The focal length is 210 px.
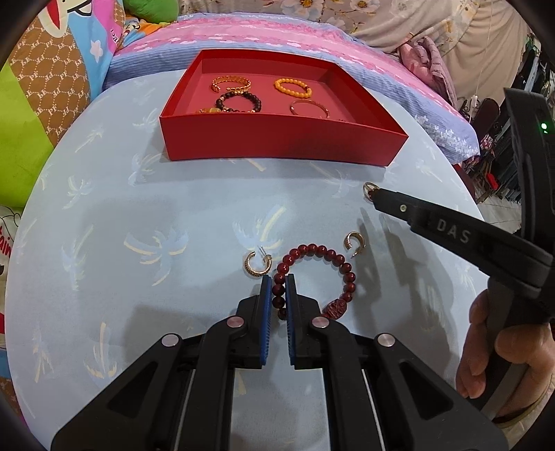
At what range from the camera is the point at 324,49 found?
0.428 meters

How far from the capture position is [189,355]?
0.062 m

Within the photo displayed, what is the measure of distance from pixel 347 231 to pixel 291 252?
5.6 centimetres

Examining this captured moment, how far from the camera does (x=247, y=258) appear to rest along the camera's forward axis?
0.143 metres

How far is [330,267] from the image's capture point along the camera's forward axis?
0.497 feet

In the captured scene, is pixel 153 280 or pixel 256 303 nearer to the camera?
pixel 256 303

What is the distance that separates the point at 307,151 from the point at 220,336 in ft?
0.572

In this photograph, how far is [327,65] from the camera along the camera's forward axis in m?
0.302

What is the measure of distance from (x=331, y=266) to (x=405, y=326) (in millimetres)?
83

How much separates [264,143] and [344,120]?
0.517 feet

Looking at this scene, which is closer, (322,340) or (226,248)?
(322,340)

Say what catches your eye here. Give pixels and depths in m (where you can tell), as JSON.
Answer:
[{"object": "dark red bead bracelet", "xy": [314, 278]}, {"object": "bench", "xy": [139, 215], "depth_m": 0.143}, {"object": "gold hoop earring", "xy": [256, 265]}]

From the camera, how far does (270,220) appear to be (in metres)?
0.163

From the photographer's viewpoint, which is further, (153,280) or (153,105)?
(153,105)

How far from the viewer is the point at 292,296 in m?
0.100

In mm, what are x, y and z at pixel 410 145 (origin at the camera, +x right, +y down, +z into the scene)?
(214, -129, 279)

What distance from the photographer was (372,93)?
0.374 metres

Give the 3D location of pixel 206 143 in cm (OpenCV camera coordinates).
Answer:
(-6.1, -7.0, 16.6)
